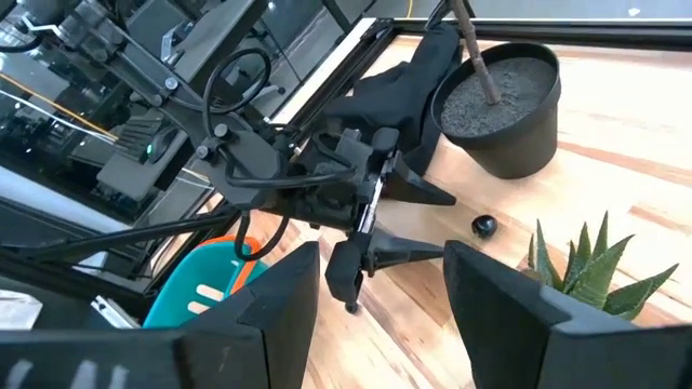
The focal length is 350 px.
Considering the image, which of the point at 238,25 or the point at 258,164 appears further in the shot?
the point at 238,25

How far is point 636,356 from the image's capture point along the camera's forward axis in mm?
42

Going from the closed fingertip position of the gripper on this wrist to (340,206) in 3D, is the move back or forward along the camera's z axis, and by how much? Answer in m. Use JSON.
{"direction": "forward", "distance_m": 0.206}

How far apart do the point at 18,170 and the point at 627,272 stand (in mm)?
4142

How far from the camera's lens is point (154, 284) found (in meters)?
0.70

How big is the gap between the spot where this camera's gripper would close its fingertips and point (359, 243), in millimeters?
186

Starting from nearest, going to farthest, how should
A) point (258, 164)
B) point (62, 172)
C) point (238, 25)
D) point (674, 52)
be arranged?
point (258, 164) → point (674, 52) → point (238, 25) → point (62, 172)

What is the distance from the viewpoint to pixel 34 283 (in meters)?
0.54

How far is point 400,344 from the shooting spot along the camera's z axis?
1.166ft

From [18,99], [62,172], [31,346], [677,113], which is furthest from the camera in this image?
[62,172]

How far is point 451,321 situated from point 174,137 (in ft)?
3.14

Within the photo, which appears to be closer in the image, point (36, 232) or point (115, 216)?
point (36, 232)

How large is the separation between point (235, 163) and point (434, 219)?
237 millimetres

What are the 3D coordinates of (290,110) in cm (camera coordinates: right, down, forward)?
(-14.2, -19.3, 80.0)

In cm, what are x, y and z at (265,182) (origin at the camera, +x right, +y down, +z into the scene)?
(-6.8, -1.0, 27.3)

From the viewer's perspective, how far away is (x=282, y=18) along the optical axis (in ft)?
11.22

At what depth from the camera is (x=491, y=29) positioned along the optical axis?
520 mm

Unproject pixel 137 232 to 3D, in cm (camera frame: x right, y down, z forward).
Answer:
(-37.1, 6.5, 60.1)

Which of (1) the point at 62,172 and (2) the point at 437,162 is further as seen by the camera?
(1) the point at 62,172

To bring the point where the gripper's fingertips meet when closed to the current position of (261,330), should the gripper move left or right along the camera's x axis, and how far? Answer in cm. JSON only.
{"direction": "left", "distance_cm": 2.6}

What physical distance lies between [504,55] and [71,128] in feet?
13.42

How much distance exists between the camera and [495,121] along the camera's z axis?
0.33 meters

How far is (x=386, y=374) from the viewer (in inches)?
13.63

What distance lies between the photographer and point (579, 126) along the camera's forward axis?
0.37 m

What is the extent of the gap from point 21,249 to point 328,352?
49.5cm

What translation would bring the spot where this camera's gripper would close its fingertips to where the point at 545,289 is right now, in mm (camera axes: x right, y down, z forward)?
(30, 1, -37)

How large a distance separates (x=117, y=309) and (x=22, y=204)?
301.4 centimetres
